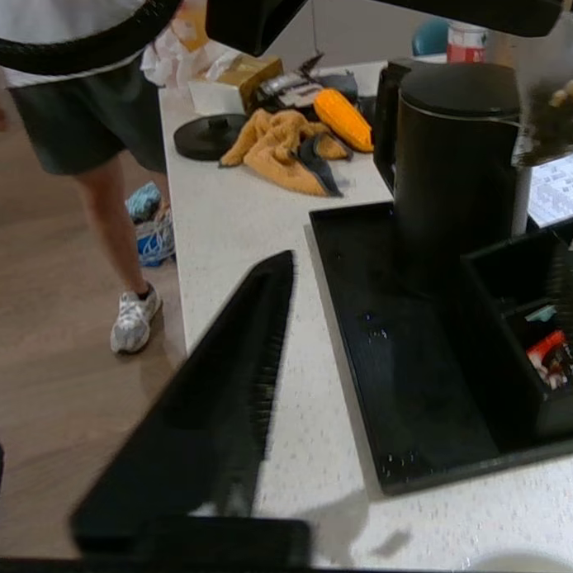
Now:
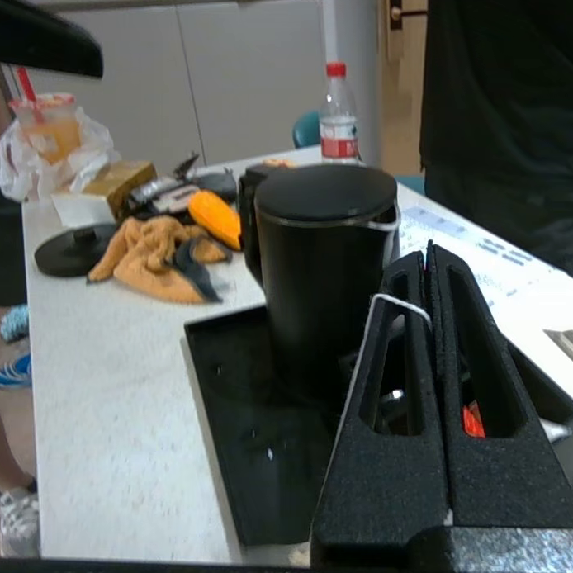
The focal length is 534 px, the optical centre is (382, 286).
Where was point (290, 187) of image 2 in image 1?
[435, 80]
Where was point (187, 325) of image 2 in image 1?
[312, 213]
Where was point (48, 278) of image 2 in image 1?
[184, 159]
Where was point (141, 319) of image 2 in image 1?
[268, 204]
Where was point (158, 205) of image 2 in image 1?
[284, 99]
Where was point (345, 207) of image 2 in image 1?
[489, 105]
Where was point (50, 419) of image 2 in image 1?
[192, 280]
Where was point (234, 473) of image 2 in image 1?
[353, 346]
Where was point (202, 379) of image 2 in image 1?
[324, 262]
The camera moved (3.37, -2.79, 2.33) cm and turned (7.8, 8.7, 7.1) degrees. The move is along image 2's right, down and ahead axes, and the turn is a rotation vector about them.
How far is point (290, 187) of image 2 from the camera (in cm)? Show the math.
Same point in image 1: (435, 80)
Lens distortion: small
With the camera's turn undone = (435, 80) rotated by (-7.8, -8.7, -7.1) degrees = (333, 160)
Shift in x = 333 - 290 = 43 px
Pixels from centre = 333 - 382 = -49 px
Depth = (focal length * move right - pixels from centre * move ahead) / shift = (534 * 3.37 - (-49) * 2.33) / 43 = (1799.58 - (-114.17)) / 43 = 1913.75 / 43 = 44.5 cm
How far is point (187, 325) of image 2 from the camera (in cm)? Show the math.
Same point in image 1: (312, 213)
Lens distortion: small
With the camera's turn undone = (312, 213) rotated by (-7.8, -8.7, -7.1) degrees = (224, 299)
Shift in x = 224 - 187 = 37 px
Pixels from centre = 224 - 382 = -158 px
Depth = (focal length * move right - pixels from centre * move ahead) / shift = (534 * 3.37 - (-158) * 2.33) / 37 = (1799.58 - (-368.14)) / 37 = 2167.72 / 37 = 58.6 cm
